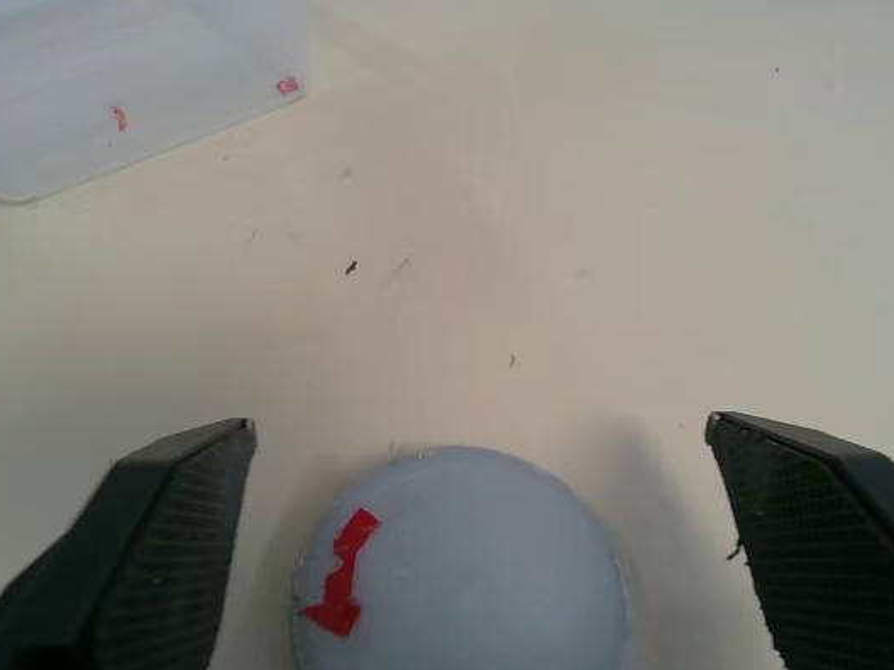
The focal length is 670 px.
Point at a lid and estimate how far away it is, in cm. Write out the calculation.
Location: (468, 633)
Endpoints: (292, 620), (629, 620)
Apparent size = 629 − 292 = 337 px
Real size ≈ 4.5 cm
Distance = focal length × real size / apparent size = 670 × 4.5 / 337 = 8.9 cm
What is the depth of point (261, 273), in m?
0.142
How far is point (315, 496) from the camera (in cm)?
11.1
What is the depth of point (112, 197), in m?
0.153
